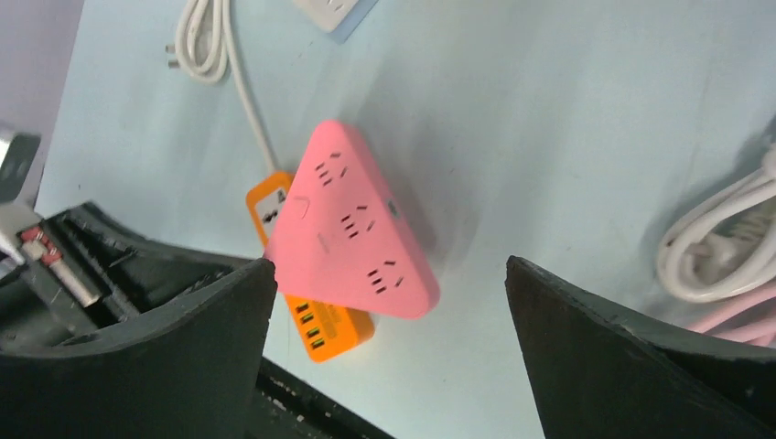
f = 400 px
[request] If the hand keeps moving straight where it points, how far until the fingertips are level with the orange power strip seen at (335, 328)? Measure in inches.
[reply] Approx. 1.8 inches.
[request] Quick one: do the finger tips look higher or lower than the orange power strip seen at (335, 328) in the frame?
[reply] Higher.
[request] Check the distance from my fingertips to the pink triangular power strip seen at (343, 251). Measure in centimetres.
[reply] Approx. 13.5 centimetres.
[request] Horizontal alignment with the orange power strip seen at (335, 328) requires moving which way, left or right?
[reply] Left.
